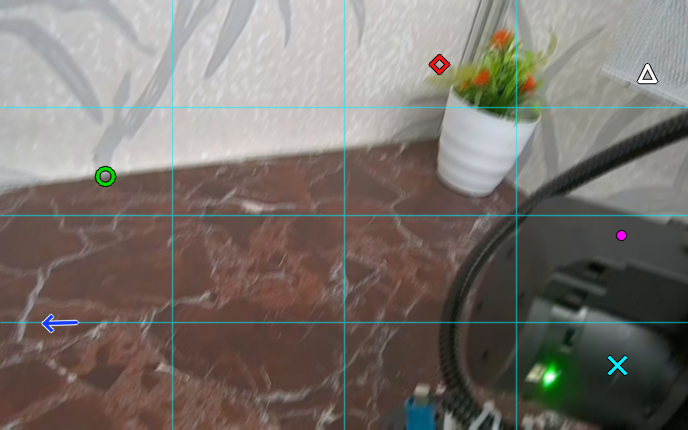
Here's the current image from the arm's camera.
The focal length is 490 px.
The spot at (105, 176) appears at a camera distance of 563 mm.
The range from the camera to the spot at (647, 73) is 620 mm.
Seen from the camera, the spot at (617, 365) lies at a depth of 151 mm.
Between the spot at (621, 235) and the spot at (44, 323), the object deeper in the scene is the spot at (44, 323).
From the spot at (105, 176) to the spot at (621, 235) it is 546 mm.
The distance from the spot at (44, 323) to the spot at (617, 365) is 397 mm.
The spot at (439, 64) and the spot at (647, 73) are 331 mm apart.
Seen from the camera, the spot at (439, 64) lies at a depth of 871 mm.
